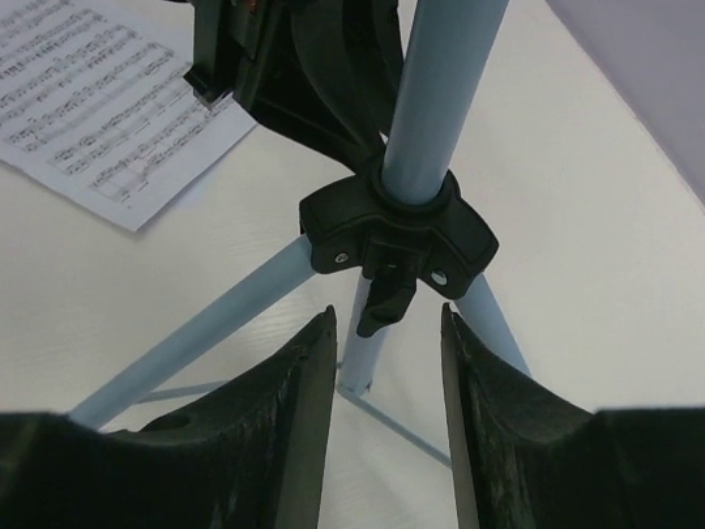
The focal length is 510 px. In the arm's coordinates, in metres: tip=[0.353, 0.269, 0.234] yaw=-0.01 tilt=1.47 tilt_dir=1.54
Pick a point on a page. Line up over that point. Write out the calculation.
Page: pixel (93, 110)
Where the gripper would land: (324, 478)
Offset right in the image ≈ -0.230 m
Offset up in the image ≈ 0.296 m
Image right, in the arm's axes = (cos(yaw), sin(yaw)) = (cos(-0.01), sin(-0.01)) = (1.000, -0.010)
Image up, in the arm's axes = (-sin(yaw), cos(yaw)) = (0.010, 1.000)
Move = offset right · image right + offset up · image up = -0.230 · (1.000, -0.010) + 0.296 · (0.010, 1.000) = (-0.227, 0.298) m
Goal = tip + move = (0.353, 0.269) + (-0.227, 0.298) = (0.126, 0.567) m
Length of the move = √((-0.227)² + 0.298²) = 0.375 m
Lined up already (within 0.02 m)? 0.375 ≥ 0.02, so no
